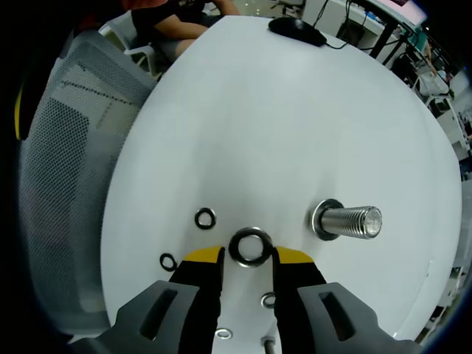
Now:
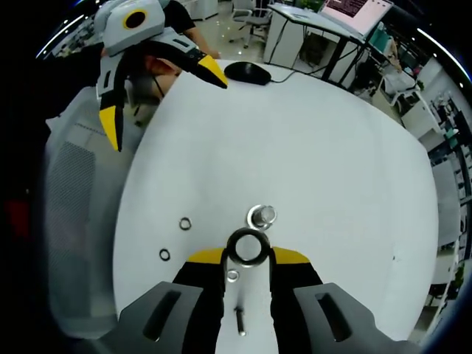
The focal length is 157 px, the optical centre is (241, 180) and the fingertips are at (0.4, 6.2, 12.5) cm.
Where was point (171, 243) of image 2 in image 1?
[177, 247]
